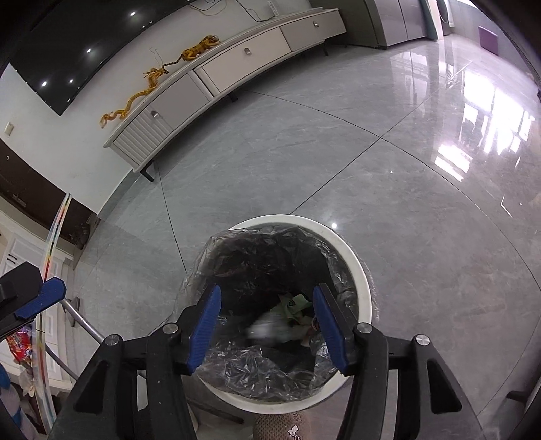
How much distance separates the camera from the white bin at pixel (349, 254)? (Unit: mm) roughly 213 mm
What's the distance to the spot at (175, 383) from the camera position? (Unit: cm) roughly 5.0 cm
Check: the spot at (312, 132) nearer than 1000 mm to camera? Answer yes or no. yes
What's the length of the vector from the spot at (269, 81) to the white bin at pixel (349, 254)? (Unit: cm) roughly 136.6 cm
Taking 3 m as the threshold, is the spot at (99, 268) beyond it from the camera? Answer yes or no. no
